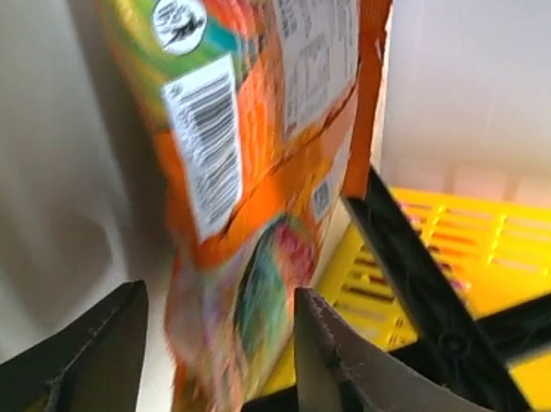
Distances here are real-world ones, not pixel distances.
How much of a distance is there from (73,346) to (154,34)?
5.8 cm

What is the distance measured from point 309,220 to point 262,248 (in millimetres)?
29

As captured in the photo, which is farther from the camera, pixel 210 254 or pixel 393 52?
pixel 393 52

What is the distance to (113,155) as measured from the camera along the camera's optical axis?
0.143 meters

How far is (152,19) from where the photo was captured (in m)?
0.103

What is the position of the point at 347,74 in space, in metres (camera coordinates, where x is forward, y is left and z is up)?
(0.178, -0.022, 0.040)

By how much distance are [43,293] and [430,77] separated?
400 millimetres

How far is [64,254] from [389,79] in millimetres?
395

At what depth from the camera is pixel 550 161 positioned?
479 mm

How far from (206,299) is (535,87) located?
1.281 ft

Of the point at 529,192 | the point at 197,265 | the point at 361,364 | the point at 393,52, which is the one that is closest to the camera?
the point at 361,364

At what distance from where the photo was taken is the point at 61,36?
0.117 m

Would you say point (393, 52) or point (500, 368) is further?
point (393, 52)

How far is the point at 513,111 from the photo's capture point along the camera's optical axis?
0.462 m

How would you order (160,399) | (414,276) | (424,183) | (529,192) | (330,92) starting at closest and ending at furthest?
(330,92), (160,399), (414,276), (529,192), (424,183)

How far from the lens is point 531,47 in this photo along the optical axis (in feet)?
1.390

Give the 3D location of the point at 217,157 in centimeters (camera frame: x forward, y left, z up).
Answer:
(12.1, 1.2, 1.0)

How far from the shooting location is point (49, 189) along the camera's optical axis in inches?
4.96

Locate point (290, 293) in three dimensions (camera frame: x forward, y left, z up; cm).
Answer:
(17.8, -0.4, -2.7)

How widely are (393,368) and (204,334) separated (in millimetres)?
59

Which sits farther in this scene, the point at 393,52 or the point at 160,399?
the point at 393,52

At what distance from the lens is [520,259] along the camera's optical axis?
17.79 inches

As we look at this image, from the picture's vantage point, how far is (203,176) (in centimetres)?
11.9
